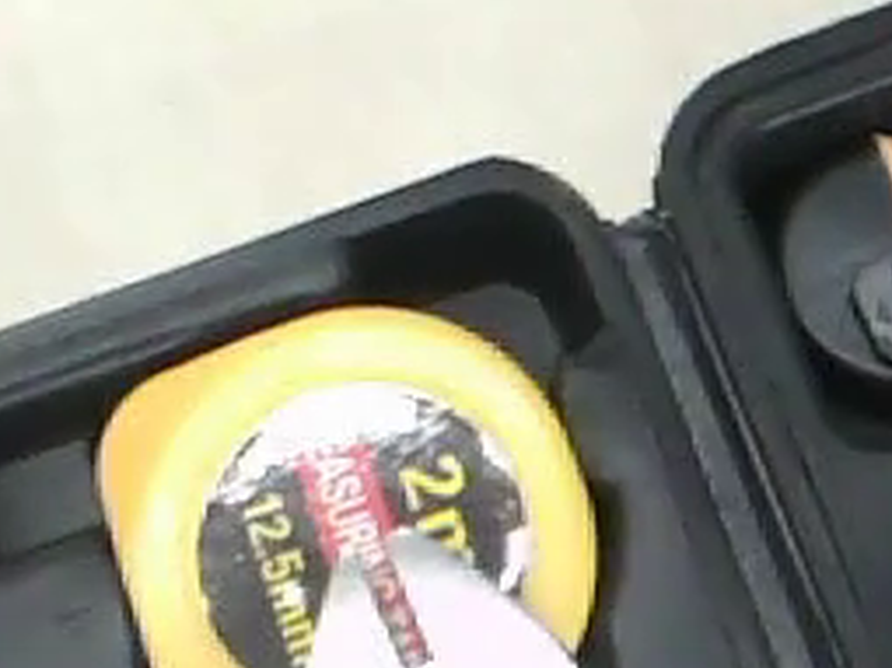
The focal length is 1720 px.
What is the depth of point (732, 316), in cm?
22.2
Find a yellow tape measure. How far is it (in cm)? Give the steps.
Position in the image: (323, 435)
Opposite edges: (138, 617), (572, 450)
Size in pixels = √((572 - 138)² + (617 - 450)²) = 465 px
Real size ≈ 5.9 cm
Distance = focal length · real size / size in pixels = 1720 · 5.9 / 465 = 21.8 cm
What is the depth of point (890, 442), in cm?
22.0
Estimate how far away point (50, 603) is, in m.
0.222
